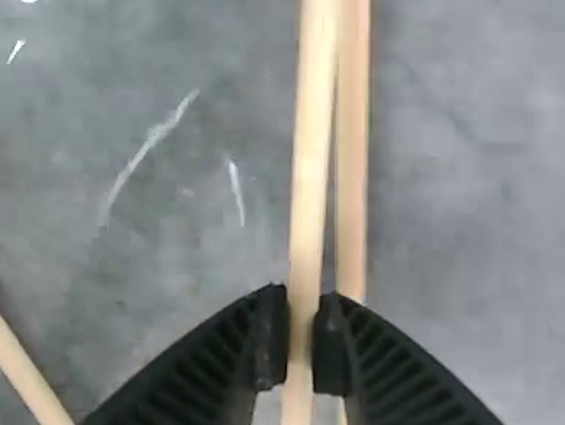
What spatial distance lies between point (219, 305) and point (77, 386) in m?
0.04

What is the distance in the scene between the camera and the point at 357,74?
12.0 centimetres

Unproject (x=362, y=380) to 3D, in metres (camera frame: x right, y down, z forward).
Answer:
(0.013, 0.026, 0.102)

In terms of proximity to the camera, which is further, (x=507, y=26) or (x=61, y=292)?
(x=61, y=292)

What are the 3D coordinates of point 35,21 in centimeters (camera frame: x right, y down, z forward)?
(-4.4, -3.4, 12.2)

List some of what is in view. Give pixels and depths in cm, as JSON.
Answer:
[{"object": "chopstick", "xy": [317, 74], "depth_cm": 11.6}]

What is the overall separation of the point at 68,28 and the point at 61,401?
0.274ft

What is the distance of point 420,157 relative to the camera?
126 millimetres

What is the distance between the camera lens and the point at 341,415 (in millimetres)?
149

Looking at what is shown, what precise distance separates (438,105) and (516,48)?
0.057ft

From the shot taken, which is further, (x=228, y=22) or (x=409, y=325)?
(x=409, y=325)

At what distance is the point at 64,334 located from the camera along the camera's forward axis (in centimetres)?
14.8

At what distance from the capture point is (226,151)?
0.13 metres

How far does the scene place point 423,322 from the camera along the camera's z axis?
140 mm

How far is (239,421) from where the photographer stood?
0.10 metres

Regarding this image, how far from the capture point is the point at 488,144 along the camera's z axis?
123 millimetres

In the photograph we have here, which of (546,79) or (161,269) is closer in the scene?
(546,79)

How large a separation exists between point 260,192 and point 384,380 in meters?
0.05
